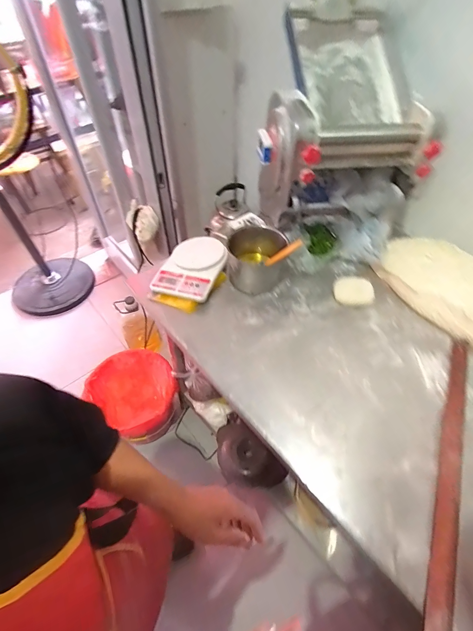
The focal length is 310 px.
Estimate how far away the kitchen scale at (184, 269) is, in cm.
81.7
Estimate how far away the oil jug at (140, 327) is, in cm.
147.2
